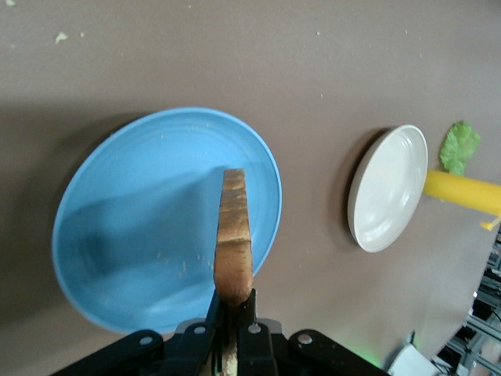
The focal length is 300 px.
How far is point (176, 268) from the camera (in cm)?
27.8
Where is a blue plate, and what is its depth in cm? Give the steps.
Location: (136, 223)
Edge pixels: (69, 299), (261, 138)
Size in pixels = sqrt((261 - 69)^2 + (299 - 138)^2) = 251 px
Real size: about 19.4 cm
Depth = focal length * real size / size in pixels = 300 * 19.4 / 251 = 23.2 cm
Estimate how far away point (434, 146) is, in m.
0.56
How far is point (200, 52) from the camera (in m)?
0.24
